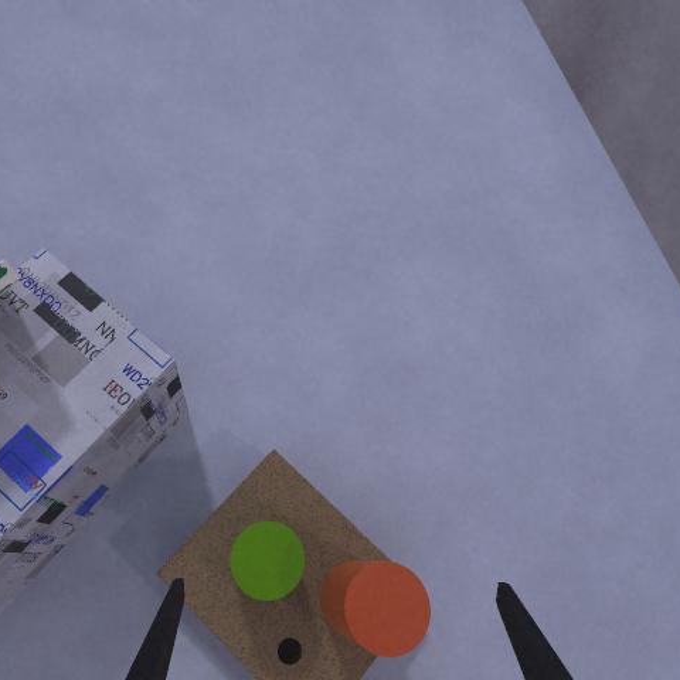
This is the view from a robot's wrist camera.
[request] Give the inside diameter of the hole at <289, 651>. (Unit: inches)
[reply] 0.4in.
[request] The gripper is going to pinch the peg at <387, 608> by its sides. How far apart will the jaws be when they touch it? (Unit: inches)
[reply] 1.3in.
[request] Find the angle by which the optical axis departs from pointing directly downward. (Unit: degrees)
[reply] 23°.
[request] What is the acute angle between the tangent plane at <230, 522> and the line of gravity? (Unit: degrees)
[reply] 90°.
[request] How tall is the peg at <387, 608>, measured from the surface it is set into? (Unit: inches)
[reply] 2.4in.
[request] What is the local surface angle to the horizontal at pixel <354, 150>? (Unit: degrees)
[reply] 0°.
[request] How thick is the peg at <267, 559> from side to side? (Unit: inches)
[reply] 1.2in.
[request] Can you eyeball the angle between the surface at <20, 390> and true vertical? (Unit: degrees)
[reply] 90°.
